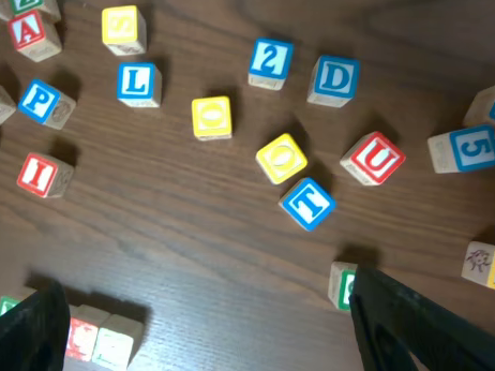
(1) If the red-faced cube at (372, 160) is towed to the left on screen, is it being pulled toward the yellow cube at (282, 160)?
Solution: yes
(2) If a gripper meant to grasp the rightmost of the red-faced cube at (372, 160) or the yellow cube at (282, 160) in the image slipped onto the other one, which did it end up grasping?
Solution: the yellow cube
